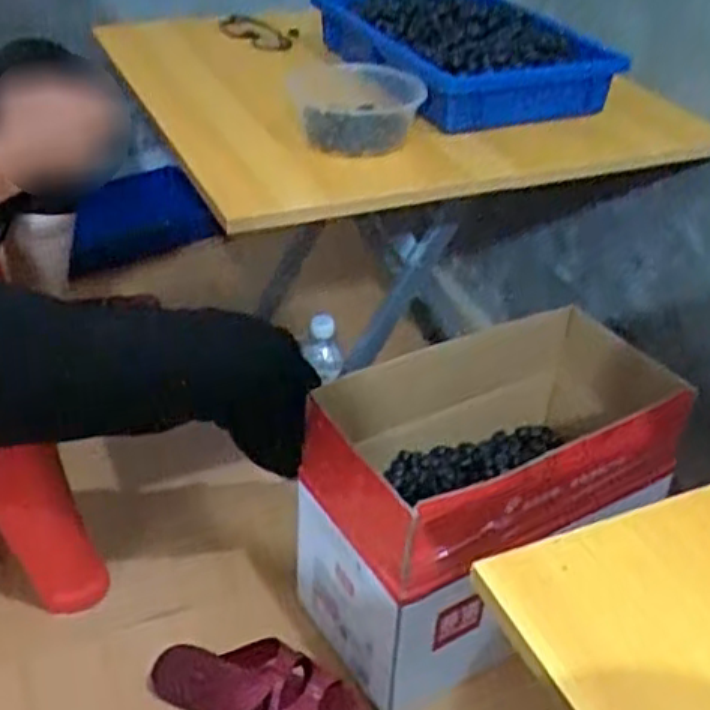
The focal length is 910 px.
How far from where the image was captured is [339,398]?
0.968 m

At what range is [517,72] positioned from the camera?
100.0cm

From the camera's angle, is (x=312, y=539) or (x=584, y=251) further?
(x=584, y=251)

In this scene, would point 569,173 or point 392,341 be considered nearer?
point 569,173

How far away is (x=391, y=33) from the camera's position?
117.8 cm

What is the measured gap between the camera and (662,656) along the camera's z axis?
452mm

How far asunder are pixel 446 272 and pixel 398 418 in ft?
2.135

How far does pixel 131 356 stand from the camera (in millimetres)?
956

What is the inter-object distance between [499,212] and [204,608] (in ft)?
2.702

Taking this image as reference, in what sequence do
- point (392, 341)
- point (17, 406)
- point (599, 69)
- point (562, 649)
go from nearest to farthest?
point (562, 649), point (17, 406), point (599, 69), point (392, 341)

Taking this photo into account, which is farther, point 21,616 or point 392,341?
point 392,341

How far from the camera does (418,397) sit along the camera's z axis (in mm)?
1042

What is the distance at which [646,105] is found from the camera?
1.049m

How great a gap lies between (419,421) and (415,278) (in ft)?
0.685

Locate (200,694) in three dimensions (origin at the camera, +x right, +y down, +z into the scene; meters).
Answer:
(-0.163, 0.358, 0.958)

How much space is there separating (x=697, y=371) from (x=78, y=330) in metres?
0.720

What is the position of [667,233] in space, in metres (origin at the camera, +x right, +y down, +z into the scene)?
(0.403, -0.157, 1.165)

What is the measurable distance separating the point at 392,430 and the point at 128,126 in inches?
31.97

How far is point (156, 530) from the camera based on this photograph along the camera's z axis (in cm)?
122.9

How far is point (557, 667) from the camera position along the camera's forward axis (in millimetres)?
443

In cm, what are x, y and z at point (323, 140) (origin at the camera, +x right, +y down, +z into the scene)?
(-3.3, -22.5, 96.4)

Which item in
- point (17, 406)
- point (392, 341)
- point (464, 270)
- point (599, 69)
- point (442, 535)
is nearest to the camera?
point (442, 535)

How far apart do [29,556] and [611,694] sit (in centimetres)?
74.1
